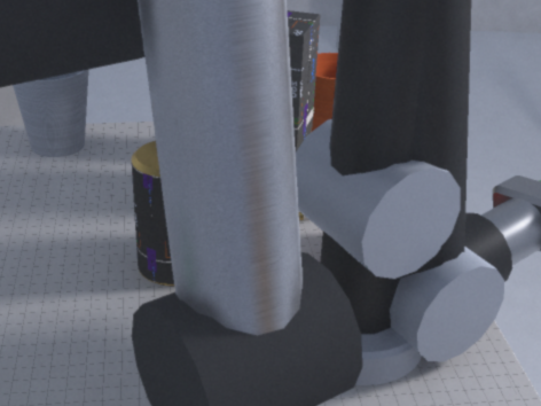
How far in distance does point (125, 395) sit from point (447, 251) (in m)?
0.271

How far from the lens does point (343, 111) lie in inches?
22.05

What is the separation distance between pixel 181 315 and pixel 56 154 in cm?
55.1

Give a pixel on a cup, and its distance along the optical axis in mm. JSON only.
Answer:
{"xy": [55, 112], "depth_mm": 913}

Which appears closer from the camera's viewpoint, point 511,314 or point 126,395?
point 126,395

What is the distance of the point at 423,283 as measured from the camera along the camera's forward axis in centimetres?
61.4

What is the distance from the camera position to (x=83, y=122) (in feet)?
3.118

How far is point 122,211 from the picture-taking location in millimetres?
851

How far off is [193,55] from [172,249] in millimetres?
118

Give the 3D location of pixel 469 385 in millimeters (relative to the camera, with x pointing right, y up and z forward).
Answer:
(158, -146, 645)

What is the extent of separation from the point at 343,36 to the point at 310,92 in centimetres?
29.0

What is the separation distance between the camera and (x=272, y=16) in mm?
400

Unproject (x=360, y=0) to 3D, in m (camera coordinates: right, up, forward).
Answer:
(0.056, 0.127, 0.515)

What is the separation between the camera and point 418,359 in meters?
0.658

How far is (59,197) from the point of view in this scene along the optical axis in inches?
34.24

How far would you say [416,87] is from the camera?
1.761ft
